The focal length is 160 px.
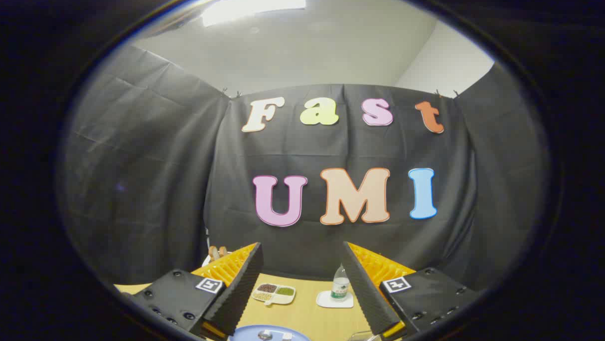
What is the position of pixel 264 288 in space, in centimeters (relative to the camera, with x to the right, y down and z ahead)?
(-16.1, 54.2, 47.8)

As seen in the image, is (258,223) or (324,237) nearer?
(324,237)

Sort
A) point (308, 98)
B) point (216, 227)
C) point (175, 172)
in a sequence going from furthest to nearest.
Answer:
1. point (308, 98)
2. point (216, 227)
3. point (175, 172)

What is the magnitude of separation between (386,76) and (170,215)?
8.516 feet

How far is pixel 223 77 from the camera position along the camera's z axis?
1.715 meters

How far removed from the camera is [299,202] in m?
0.813

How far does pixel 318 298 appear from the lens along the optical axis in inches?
17.17

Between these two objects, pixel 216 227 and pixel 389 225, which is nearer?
pixel 389 225

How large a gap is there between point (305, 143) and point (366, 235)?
2.155ft

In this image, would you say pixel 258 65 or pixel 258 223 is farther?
pixel 258 65

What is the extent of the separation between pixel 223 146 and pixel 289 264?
0.948 meters

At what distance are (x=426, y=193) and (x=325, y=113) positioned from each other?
2.629 feet

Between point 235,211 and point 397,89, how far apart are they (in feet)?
4.815

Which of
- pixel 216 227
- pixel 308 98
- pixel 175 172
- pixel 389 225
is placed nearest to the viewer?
pixel 389 225

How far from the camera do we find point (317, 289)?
524mm

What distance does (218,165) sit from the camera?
0.994m

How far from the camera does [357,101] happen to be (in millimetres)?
953

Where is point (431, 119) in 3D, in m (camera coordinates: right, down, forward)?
(0.858, -0.418, 0.790)

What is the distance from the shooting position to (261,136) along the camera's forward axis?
1.007 metres

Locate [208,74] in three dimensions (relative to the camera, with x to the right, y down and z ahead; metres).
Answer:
(-1.347, -1.601, 1.639)

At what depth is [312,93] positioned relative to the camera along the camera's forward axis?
105.8cm

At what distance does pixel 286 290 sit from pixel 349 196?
579mm

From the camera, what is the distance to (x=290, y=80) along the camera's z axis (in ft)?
5.934
